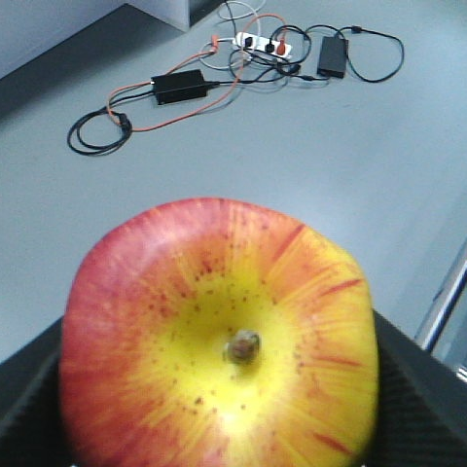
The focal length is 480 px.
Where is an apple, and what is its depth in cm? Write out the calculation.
Position in the image: (220, 342)
Opposite edges: (62, 332), (374, 332)
Apparent size = 374 - 62 = 312 px
Actual size ≈ 5.7 cm
Distance from the camera = focal length * actual size / apparent size = 480 * 5.7 / 312 = 8.8 cm
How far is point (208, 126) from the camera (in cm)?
155.9
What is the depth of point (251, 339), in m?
0.09
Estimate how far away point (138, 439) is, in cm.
7.7
